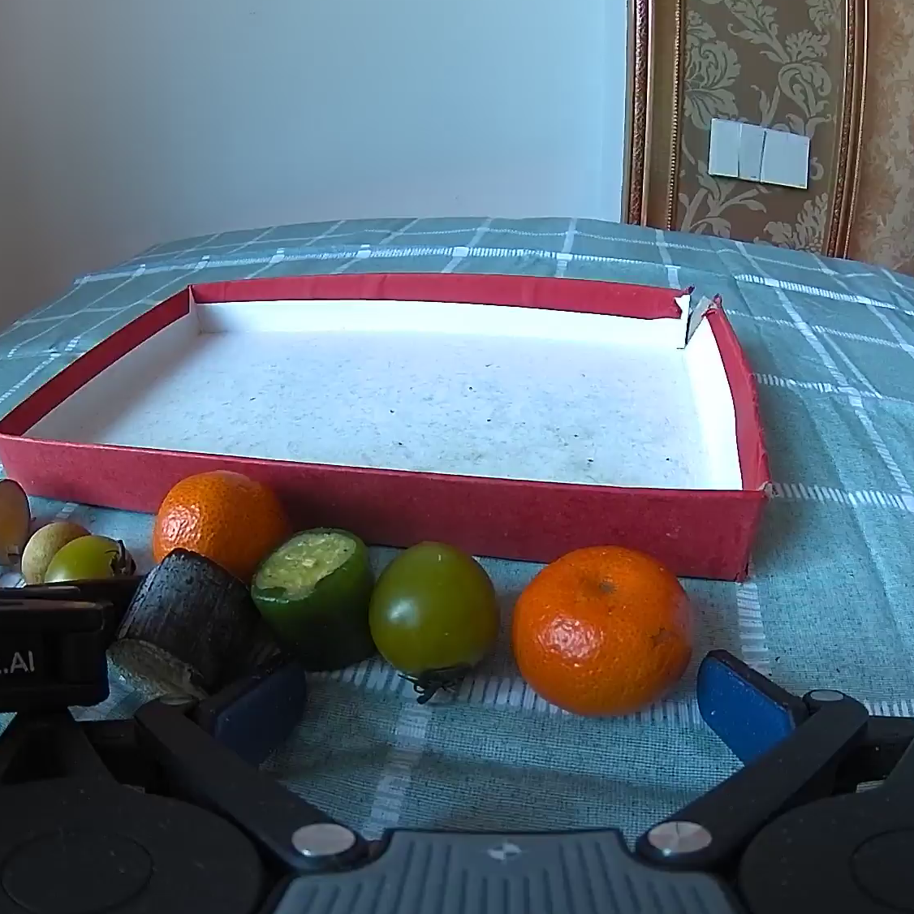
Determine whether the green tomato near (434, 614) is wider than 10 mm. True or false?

True.

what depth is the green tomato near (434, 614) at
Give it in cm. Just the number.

14.0

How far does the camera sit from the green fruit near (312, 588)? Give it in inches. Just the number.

5.5

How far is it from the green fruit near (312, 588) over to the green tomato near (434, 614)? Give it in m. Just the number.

0.030

